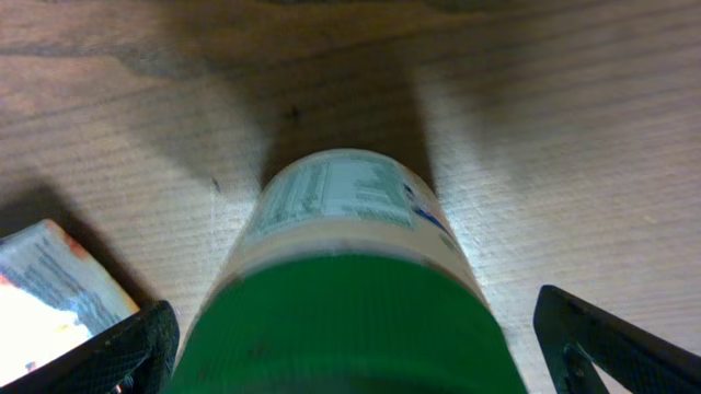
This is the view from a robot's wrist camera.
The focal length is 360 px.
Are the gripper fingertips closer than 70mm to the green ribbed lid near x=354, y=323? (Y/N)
Y
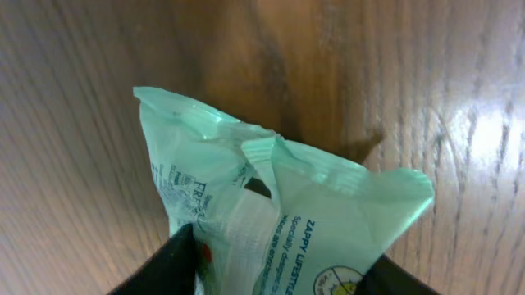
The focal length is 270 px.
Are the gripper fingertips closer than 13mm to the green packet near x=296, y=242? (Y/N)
N
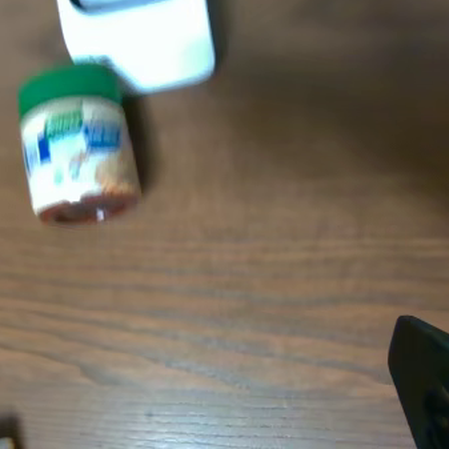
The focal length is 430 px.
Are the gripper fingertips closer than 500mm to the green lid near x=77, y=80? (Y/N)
Y
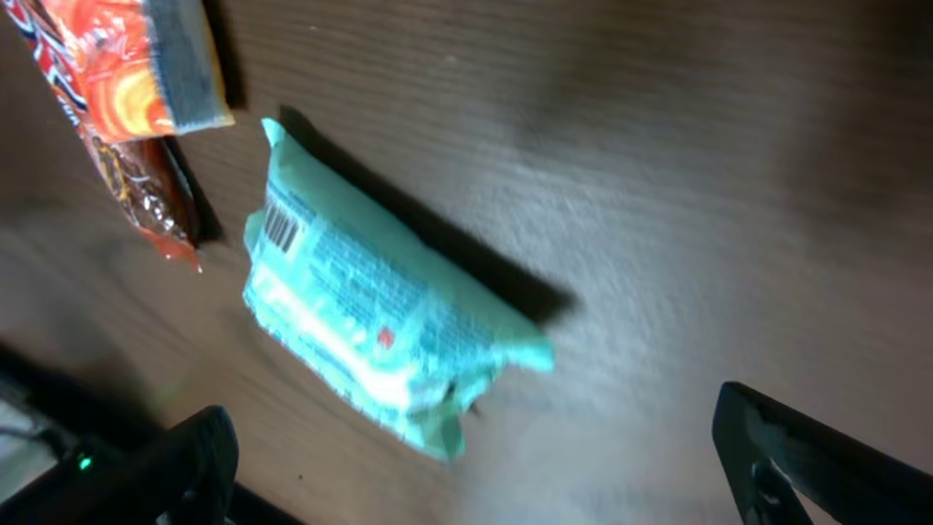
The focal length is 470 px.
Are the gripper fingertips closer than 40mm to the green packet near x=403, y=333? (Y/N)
N
